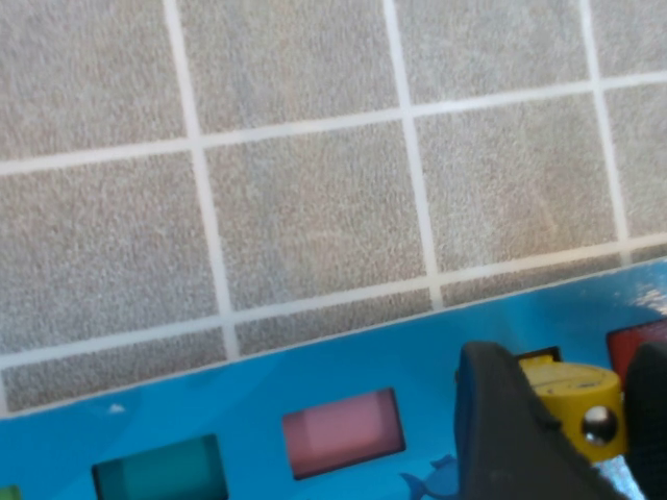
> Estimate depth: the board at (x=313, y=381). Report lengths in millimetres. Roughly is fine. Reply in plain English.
The scene depth at the board at (x=313, y=381) is 135mm.
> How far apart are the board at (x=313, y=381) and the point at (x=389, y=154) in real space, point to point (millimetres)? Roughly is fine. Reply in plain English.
The Euclidean distance from the board at (x=313, y=381) to the point at (x=389, y=154) measures 55mm.
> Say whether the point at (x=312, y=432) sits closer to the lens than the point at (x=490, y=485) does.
No
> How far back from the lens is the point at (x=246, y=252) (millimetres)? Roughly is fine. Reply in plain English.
The distance between the lens and the point at (x=246, y=252) is 142mm.
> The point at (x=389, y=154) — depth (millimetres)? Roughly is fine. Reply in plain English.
The estimated depth of the point at (x=389, y=154) from the camera is 148mm.
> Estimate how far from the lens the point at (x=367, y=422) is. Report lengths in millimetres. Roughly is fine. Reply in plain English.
The point at (x=367, y=422) has a depth from the camera of 139mm.
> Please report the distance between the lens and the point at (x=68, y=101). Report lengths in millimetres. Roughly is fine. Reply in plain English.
As far as I can tell, the point at (x=68, y=101) is 137mm from the camera.
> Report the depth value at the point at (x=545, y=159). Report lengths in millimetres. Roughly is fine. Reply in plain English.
The point at (x=545, y=159) lies at roughly 154mm from the camera.
